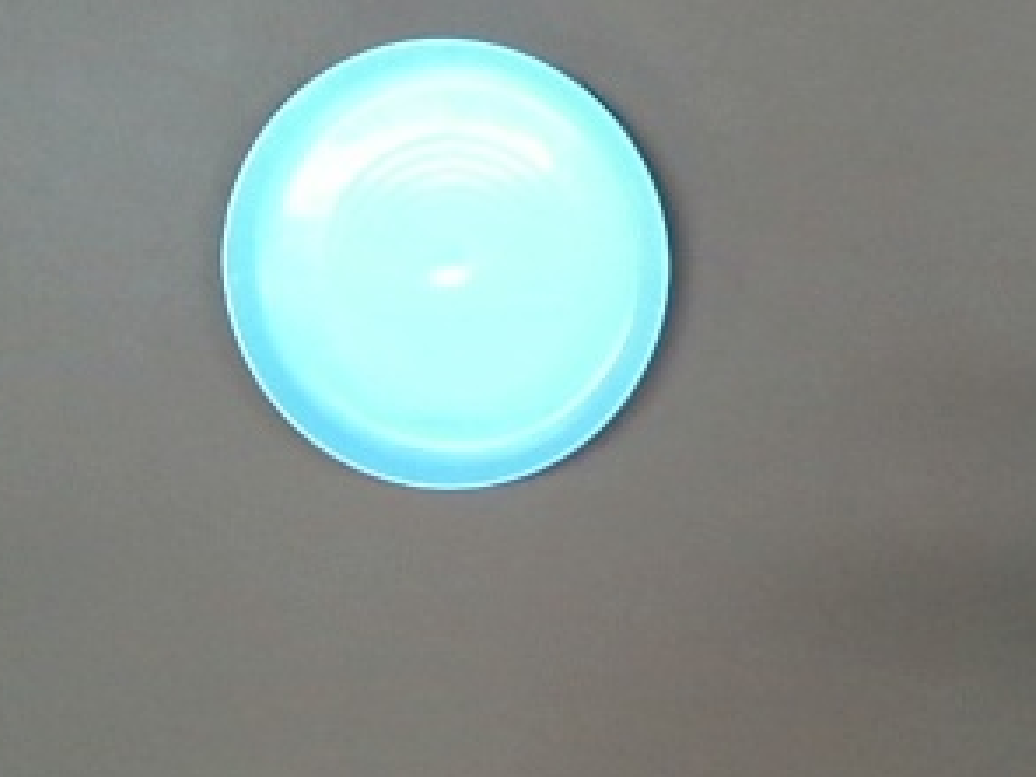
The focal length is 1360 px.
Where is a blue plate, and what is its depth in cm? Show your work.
Pixel: (446, 229)
Opposite edges: (448, 40), (448, 488)
Span in pixels = 488 - 40 = 448 px
Actual span ~ 18.6 cm
Depth = focal length * actual span / span in pixels = 1360 * 18.6 / 448 = 56.5 cm
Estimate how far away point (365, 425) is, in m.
0.583
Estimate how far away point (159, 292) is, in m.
0.584
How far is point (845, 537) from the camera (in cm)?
59.1
